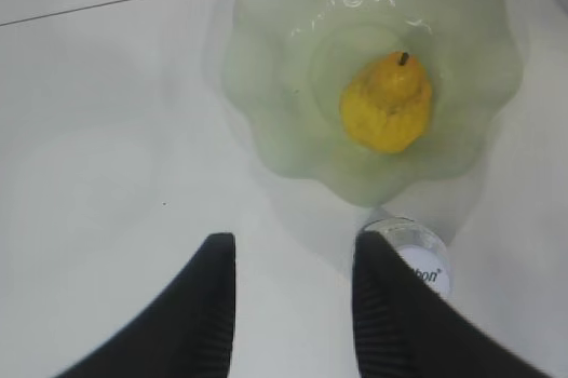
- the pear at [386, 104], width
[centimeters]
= 7.5
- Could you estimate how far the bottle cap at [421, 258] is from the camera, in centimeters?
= 24.2
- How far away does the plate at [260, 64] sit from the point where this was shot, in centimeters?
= 42.7
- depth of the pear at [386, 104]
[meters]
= 0.368
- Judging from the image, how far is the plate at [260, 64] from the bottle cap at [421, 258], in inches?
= 9.1
